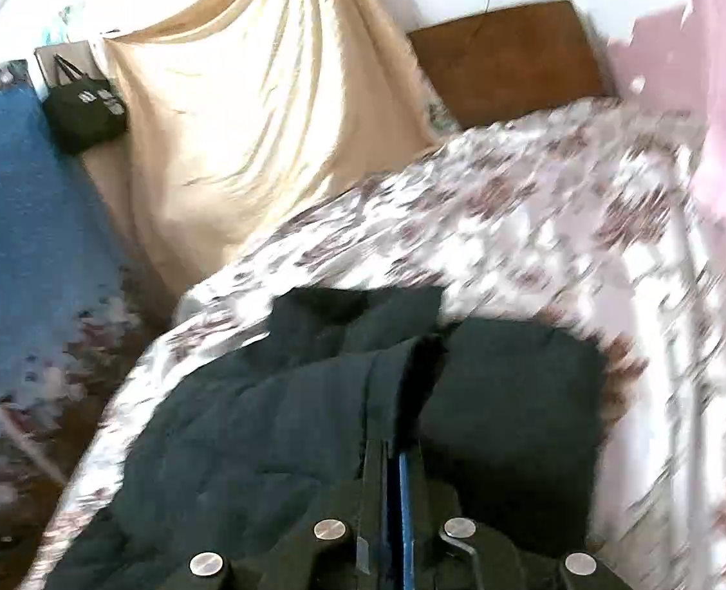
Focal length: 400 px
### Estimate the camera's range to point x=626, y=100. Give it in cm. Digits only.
113.0

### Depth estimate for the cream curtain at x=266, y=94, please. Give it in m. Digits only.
1.281

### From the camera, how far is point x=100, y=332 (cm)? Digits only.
103.9

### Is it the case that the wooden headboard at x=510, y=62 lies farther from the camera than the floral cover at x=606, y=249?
yes

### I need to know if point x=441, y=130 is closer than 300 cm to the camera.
yes

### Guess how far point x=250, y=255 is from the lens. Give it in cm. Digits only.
91.3

